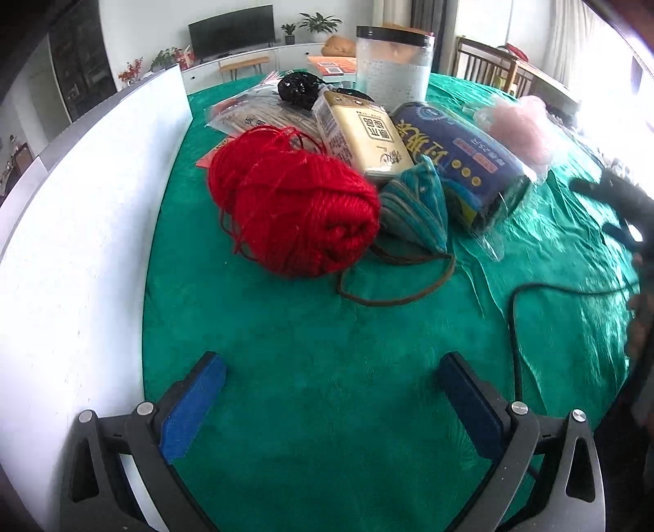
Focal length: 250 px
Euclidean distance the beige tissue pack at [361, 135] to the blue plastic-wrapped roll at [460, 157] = 67mm
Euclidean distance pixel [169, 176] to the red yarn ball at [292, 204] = 197mm
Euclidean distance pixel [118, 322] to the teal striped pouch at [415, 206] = 180mm
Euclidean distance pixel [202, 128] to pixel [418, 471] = 404mm
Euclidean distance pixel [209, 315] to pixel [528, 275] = 214mm
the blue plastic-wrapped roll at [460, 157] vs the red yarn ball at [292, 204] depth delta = 39mm
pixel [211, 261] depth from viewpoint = 148mm
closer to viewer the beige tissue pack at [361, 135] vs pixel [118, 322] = pixel [118, 322]
